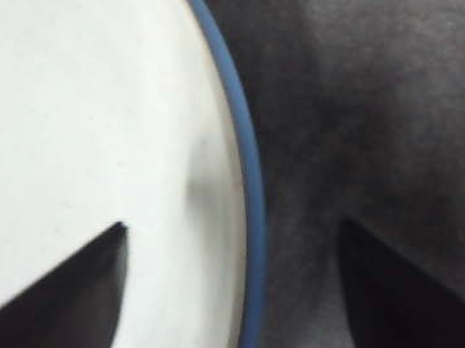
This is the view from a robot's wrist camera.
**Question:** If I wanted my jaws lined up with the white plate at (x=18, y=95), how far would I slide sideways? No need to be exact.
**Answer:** Measured sideways from the fingers, the position of the white plate is 6 cm left.

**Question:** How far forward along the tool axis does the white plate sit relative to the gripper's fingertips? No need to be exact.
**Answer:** Counting only the direction the gripper points, the white plate is ahead of the jaw tips by 5 cm.

